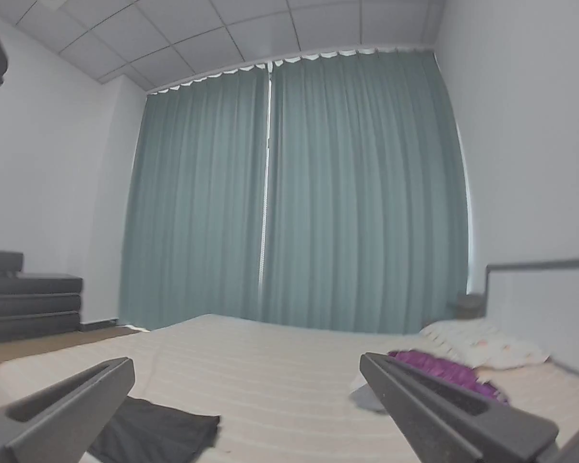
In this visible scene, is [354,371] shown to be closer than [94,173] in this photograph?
Yes

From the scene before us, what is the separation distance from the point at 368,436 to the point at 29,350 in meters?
2.205

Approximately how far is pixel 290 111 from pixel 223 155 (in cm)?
76.4

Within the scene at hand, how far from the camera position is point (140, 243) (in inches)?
91.93

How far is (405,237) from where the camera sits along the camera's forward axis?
188.8 cm

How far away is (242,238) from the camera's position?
211.2 cm

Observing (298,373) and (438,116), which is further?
(438,116)

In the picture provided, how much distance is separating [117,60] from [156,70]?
467mm

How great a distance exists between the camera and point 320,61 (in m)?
2.234

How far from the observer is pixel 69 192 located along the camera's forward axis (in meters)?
1.993

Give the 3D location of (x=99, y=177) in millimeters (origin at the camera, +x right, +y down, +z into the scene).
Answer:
(-1902, -575, 2034)

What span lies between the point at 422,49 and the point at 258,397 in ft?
9.932

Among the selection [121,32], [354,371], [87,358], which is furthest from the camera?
[121,32]

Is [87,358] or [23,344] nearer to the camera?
[87,358]

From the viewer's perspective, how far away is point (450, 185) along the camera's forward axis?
73.82 inches

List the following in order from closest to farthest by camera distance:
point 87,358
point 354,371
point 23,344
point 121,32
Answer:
point 87,358
point 354,371
point 23,344
point 121,32

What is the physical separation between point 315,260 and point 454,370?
4.434 feet

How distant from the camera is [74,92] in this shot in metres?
1.897

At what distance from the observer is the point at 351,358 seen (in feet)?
3.548

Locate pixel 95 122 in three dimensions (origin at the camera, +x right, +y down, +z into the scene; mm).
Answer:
(-2153, -1290, 2167)

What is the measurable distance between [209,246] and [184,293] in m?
0.522

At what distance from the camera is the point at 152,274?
2.250m

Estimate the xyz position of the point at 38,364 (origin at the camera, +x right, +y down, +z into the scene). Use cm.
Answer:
(-77.6, 43.2, 47.3)
